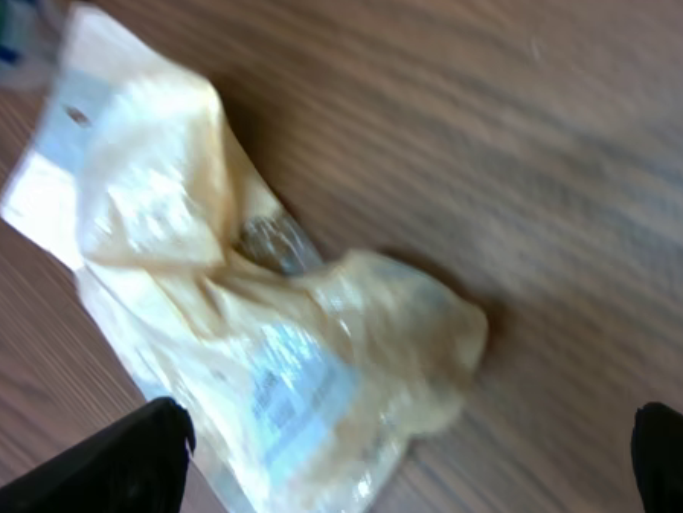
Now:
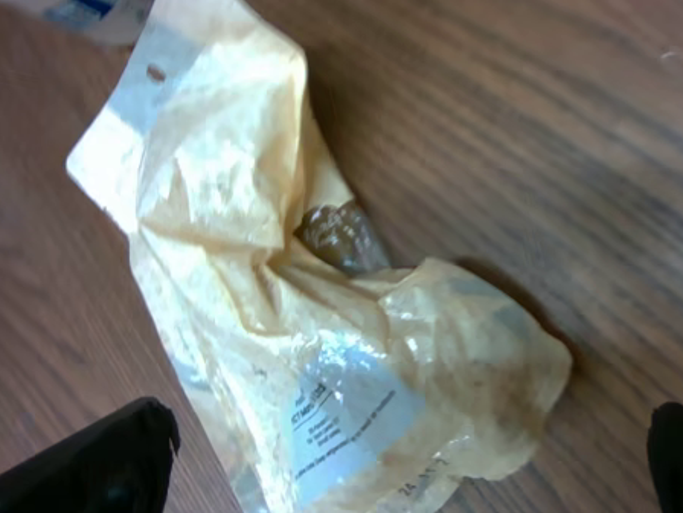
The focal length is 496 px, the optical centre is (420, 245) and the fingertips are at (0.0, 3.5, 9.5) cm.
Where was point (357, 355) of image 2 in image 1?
[298, 344]
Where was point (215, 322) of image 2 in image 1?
[171, 338]
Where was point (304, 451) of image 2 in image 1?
[268, 438]
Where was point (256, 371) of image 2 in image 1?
[215, 375]
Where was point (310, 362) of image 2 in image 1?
[259, 358]
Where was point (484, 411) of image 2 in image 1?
[415, 374]
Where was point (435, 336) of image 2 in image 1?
[364, 318]
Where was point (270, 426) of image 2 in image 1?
[236, 422]
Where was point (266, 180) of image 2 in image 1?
[197, 203]
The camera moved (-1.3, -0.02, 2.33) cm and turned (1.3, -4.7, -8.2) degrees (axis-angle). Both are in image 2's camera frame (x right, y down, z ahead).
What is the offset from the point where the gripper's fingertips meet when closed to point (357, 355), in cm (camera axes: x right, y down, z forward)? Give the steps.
Same point in image 1: (298, 344)
Lens distortion: small
With the camera's turn undone = (298, 344) rotated by (-1.3, 4.7, 8.2) degrees = (326, 339)
Shift in x = 326 − 357 = -31 px
Pixels from centre = 326 − 420 = -94 px
Depth = (focal length × move right − pixels from centre × move ahead) / shift = (496 × (-1.3) − (-94) × 2.33) / (-31) = (-644.8 − (-219.02)) / (-31) = -425.78 / (-31) = 13.7 cm
Right of the camera = (x − centre x) × depth / focal length = (357 − 420) × 13.7 / 496 = -1.7 cm
Down from the camera = (y − centre y) × depth / focal length = (355 − 245) × 13.7 / 496 = 3.0 cm
From the fingertips = (right, down, depth) − fingertips = (-1.7, 3.0, 13.7) − (0.0, 3.5, 9.5) = (-1.7, -0.5, 4.2) cm
Between the fingers? no
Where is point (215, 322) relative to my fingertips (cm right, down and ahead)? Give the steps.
Same point in image 1: (171, 338)
Lens distortion: small
With the camera's turn undone = (171, 338) rotated by (-1.3, 4.7, 8.2) degrees = (208, 313)
Shift in y = 313 − 322 = -9 px, too small to triangulate
Depth ≈ 15.6 cm
Right of the camera = (x − centre x) × depth / focal length = (215 − 420) × 15.6 / 496 = -6.4 cm
Down from the camera = (y − centre y) × depth / focal length = (322 − 245) × 15.6 / 496 = 2.4 cm
From the fingertips = (right, down, depth) − fingertips = (-6.4, 2.4, 15.6) − (0.0, 3.5, 9.5) = (-6.4, -1.1, 6.1) cm
Between the fingers? no
